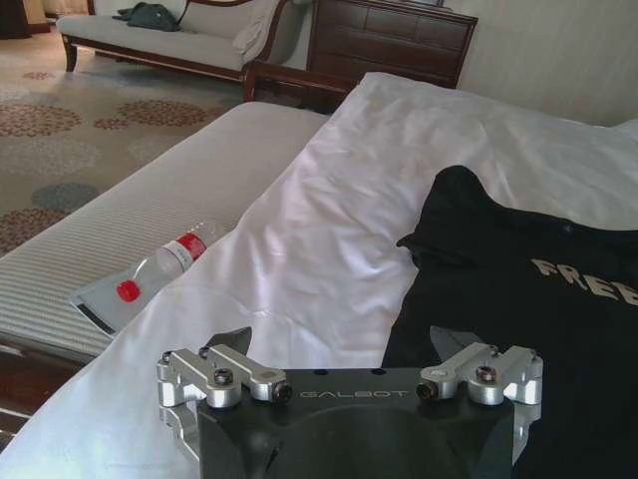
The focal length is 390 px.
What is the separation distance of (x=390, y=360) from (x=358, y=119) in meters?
0.83

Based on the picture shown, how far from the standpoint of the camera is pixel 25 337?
0.55m

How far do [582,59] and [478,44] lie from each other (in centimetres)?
81.4

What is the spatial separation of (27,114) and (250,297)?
8.762 feet

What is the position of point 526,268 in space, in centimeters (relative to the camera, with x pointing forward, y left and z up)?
(51.9, -27.3, -3.2)

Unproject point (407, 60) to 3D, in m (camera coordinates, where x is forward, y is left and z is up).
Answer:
(2.901, -0.637, 1.364)

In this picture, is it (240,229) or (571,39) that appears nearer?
(240,229)

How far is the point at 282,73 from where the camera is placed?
167.2cm

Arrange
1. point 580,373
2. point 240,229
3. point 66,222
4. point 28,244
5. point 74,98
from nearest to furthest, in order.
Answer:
point 580,373, point 240,229, point 28,244, point 66,222, point 74,98

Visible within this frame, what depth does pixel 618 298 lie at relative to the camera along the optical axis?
20.65 inches

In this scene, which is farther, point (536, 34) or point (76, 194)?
point (536, 34)

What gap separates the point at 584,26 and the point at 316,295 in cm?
367.1

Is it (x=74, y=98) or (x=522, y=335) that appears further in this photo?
(x=74, y=98)

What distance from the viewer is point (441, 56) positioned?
2845mm

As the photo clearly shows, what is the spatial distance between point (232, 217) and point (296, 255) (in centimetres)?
43.5

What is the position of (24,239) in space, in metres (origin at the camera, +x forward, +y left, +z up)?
(1.429, 1.089, 0.020)

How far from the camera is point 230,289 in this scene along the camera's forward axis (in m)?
0.40

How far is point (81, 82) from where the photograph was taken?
296.5 centimetres

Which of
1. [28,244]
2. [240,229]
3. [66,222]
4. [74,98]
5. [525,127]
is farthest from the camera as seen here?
[74,98]

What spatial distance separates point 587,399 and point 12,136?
2622 millimetres

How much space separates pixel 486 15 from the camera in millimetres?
3057

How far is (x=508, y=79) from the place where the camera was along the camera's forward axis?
3.25 m

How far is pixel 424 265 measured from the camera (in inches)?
19.34
